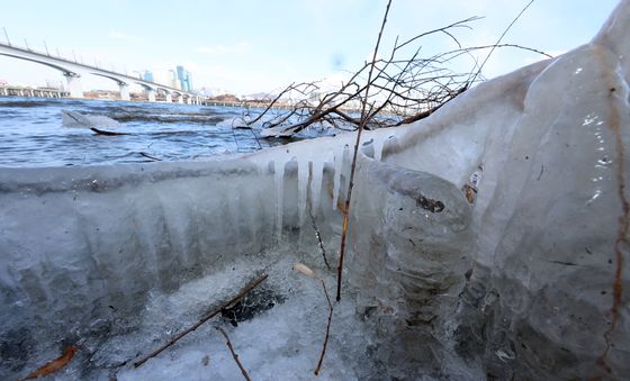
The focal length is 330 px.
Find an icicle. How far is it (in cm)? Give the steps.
Pixel: (279, 196)
Opposite edges: (279, 162), (279, 239)
Size in pixels = 239 - 162 = 77 px
True size ≈ 12.9 cm
Depth = focal length · true size / size in pixels = 330 · 12.9 / 77 = 55.3 cm
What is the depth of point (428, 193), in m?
0.35
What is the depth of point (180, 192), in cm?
47.3
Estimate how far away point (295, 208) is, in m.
0.58
